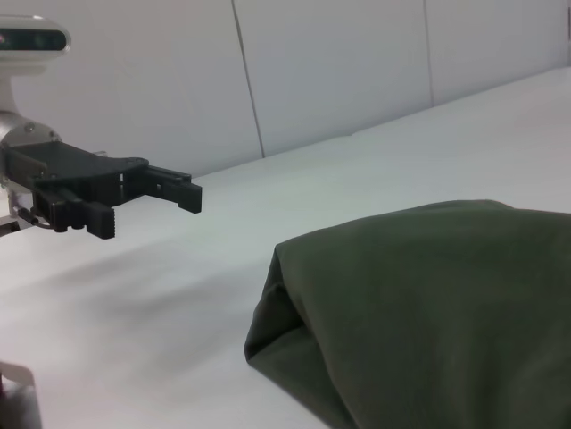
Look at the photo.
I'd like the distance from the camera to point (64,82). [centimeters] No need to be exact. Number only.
80
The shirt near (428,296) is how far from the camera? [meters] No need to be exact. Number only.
0.30
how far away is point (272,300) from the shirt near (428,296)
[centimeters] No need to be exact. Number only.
10
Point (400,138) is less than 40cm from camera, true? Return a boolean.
false
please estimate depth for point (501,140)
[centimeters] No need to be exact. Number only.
74
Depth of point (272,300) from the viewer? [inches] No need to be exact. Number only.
14
